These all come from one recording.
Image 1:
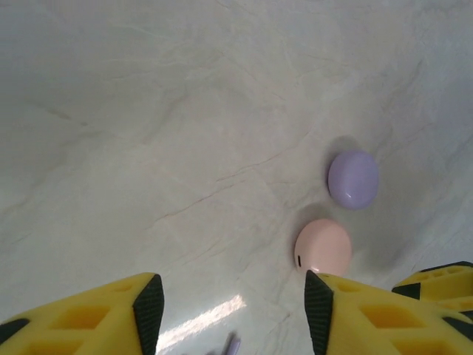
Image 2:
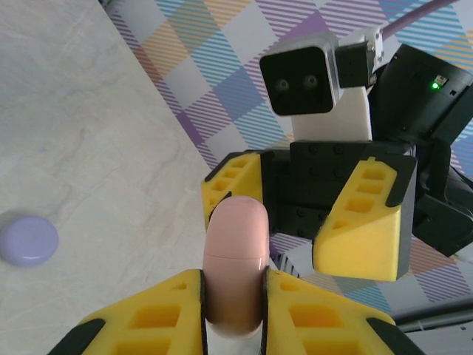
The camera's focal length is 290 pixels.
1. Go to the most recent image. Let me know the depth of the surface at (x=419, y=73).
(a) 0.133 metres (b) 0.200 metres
(b) 0.200 metres
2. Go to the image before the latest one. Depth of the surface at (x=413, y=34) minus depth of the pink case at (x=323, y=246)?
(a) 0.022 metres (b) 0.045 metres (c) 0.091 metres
(c) 0.091 metres
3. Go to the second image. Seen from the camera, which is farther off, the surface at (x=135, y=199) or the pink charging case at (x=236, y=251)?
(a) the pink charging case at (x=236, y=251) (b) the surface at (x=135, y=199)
(b) the surface at (x=135, y=199)
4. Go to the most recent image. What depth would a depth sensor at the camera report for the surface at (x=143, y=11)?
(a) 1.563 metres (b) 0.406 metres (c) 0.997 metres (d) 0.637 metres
(d) 0.637 metres
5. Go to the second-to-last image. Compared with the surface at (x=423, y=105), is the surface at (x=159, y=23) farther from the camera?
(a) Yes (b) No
(b) No
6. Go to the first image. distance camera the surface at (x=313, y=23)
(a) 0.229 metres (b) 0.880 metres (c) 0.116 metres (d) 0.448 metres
(a) 0.229 metres
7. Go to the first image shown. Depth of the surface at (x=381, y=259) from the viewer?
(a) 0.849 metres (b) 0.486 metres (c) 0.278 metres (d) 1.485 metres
(c) 0.278 metres
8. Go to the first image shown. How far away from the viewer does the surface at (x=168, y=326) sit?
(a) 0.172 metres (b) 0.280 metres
(a) 0.172 metres
